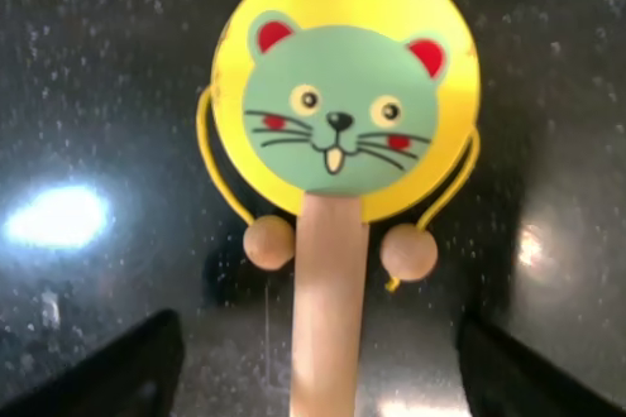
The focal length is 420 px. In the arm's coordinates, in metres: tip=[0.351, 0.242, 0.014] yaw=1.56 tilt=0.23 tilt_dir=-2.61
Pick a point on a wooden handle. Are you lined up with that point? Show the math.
Wooden handle: at (323, 303)
Going straight down, the gripper lands at: (327, 320)
Gap right in the image: about 0.000 m
Gap up in the image: about 0.013 m
Image right, in the arm's axes = (cos(yaw), sin(yaw)) = (cos(1.56), sin(1.56)) = (0.011, 1.000)
Image up, in the arm's axes = (-sin(yaw), cos(yaw)) = (-1.000, 0.011)
Move = gap right * image right + gap up * image up = 0.000 * (0.011, 1.000) + 0.013 * (-1.000, 0.011) = (-0.013, 0.000) m
Target = tip + move = (0.351, 0.242) + (-0.013, 0.000) = (0.338, 0.242) m
Length of the move = sqrt((-0.013)^2 + 0.000^2) = 0.013 m
Lined up (within 0.02 m)? 0.013 < 0.02, so yes
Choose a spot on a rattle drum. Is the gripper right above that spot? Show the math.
Rattle drum: at (342, 95)
Going straight down, the gripper lands at: (327, 320)
Gap right in the image: about 0.002 m
Gap up in the image: about 0.053 m
Image right, in the arm's axes = (cos(yaw), sin(yaw)) = (cos(1.56), sin(1.56)) = (0.011, 1.000)
Image up, in the arm's axes = (-sin(yaw), cos(yaw)) = (-1.000, 0.011)
Move = gap right * image right + gap up * image up = 0.002 * (0.011, 1.000) + 0.053 * (-1.000, 0.011) = (-0.053, 0.003) m
Target = tip + move = (0.351, 0.242) + (-0.053, 0.003) = (0.298, 0.245) m
Length of the move = sqrt((-0.053)^2 + 0.003^2) = 0.053 m
Lined up (within 0.02 m)? 0.053 >= 0.02, so no
